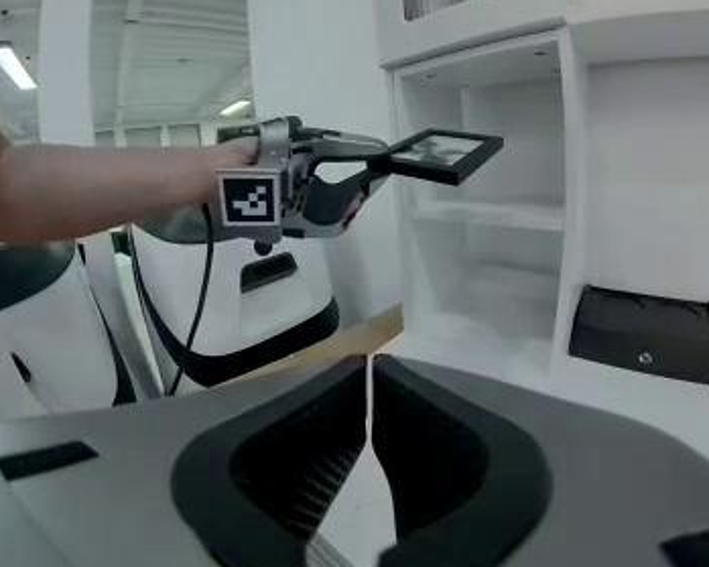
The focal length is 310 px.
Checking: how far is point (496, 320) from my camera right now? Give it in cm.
59.6 centimeters.

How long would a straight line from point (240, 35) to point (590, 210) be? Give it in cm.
340.5 centimeters.

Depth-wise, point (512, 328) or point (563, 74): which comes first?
Point (563, 74).

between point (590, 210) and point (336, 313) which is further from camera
Point (336, 313).

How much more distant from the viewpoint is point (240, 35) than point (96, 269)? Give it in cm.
130.6 centimeters.

